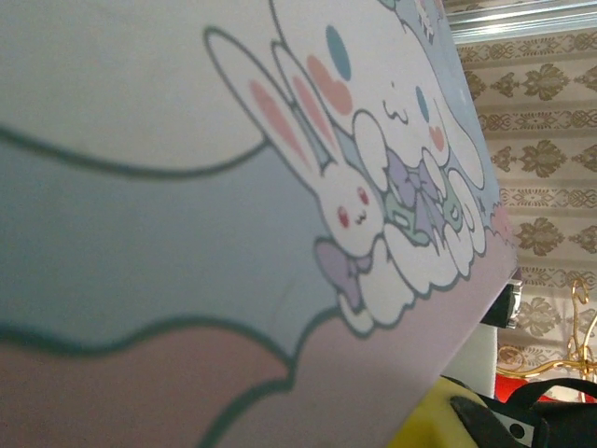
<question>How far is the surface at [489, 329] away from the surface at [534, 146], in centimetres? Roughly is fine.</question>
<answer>60 cm</answer>
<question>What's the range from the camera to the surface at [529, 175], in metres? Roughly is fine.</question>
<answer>0.66 m</answer>
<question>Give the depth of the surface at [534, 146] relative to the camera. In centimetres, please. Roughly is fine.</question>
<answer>66 cm</answer>
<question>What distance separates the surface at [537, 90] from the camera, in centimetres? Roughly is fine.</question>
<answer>66 cm</answer>
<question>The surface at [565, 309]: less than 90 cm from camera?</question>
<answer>yes</answer>
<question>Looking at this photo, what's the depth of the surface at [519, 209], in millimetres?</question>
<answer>657 mm</answer>
